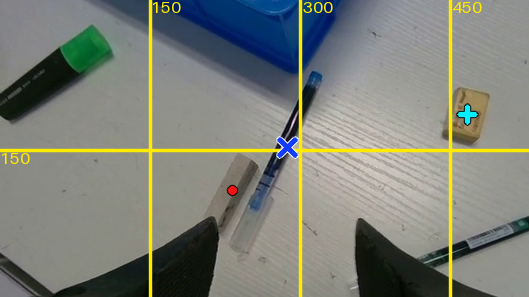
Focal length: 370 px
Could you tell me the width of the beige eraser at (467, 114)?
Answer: 2.4 cm
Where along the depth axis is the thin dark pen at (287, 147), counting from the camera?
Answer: 26.9 cm
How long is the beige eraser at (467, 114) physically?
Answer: 3.6 cm
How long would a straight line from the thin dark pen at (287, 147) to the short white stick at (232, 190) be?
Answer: 5.1 cm
